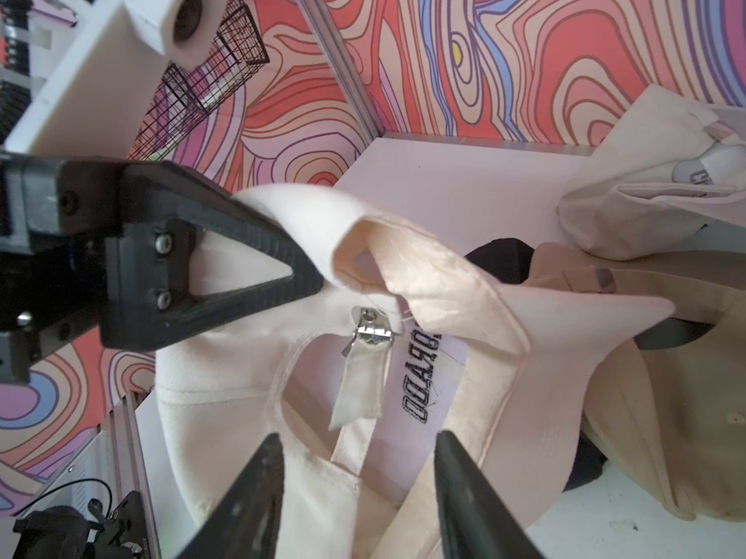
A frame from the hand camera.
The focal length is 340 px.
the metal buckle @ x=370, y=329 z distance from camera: 0.155 m.
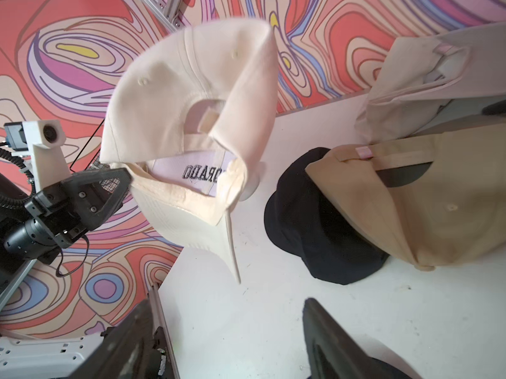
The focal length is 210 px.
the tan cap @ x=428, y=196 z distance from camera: 0.249 m.
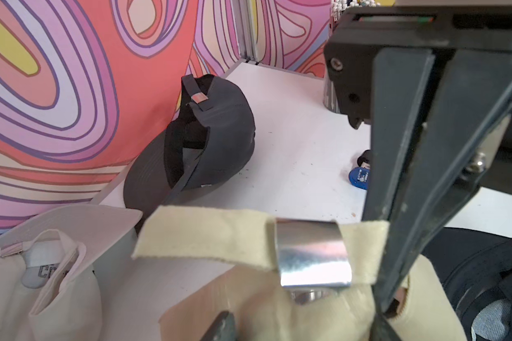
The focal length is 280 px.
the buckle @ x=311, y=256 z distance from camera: 0.079 m.
